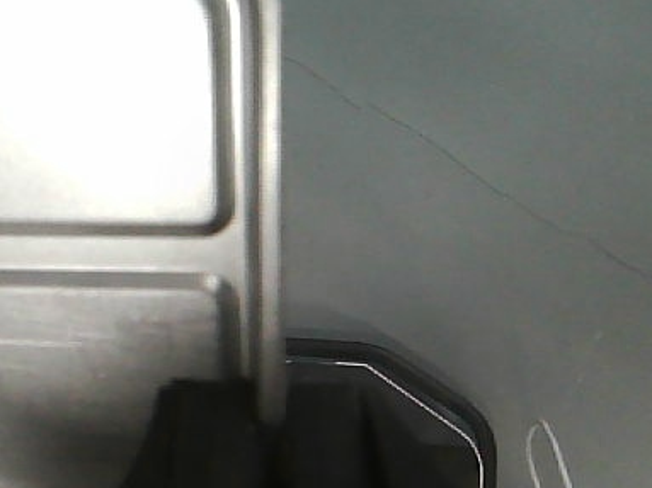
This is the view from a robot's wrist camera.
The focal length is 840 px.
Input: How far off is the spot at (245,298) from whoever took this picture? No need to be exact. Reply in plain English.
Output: The depth of the spot at (245,298) is 11 cm.
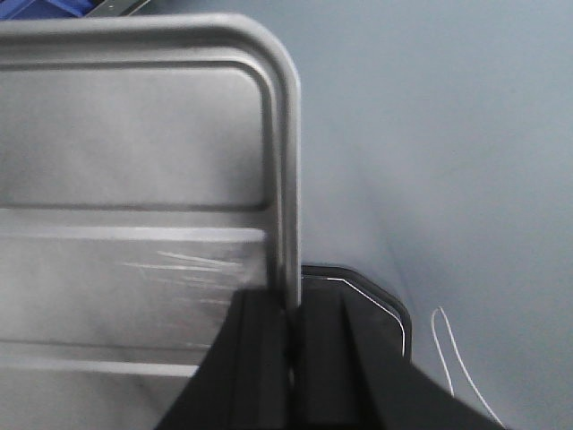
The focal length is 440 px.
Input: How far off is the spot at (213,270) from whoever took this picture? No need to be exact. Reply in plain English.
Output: The depth of the spot at (213,270) is 12 cm.
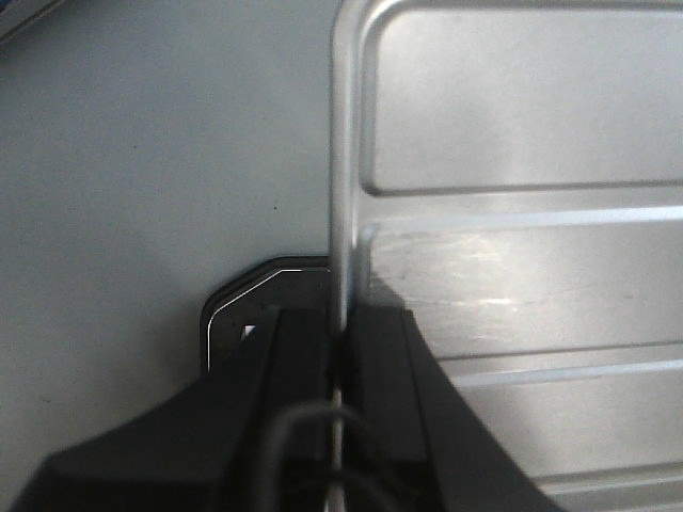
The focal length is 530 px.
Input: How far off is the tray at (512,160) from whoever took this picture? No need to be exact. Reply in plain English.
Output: The depth of the tray at (512,160) is 12 cm.
